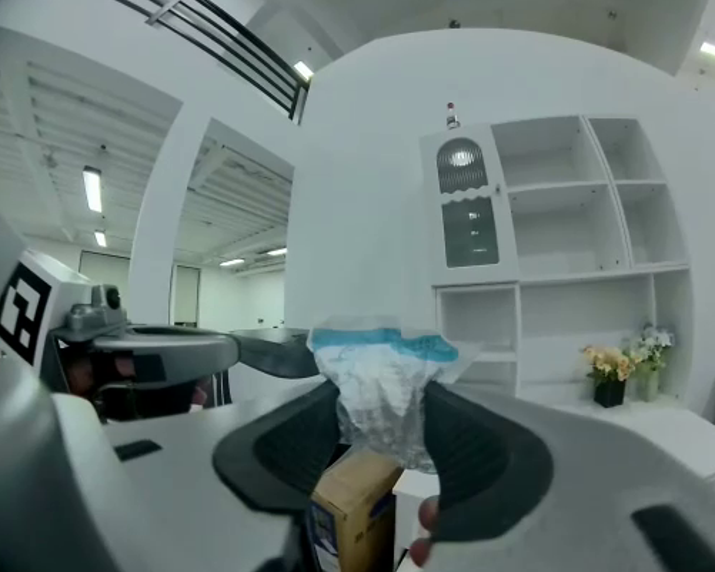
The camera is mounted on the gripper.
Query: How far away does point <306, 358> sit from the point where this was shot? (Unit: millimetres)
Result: 750 mm
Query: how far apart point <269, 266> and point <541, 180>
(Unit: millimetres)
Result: 5647 mm
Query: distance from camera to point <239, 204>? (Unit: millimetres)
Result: 2824 mm
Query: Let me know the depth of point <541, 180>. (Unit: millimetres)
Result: 717 mm
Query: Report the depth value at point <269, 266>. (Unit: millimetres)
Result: 5418 mm
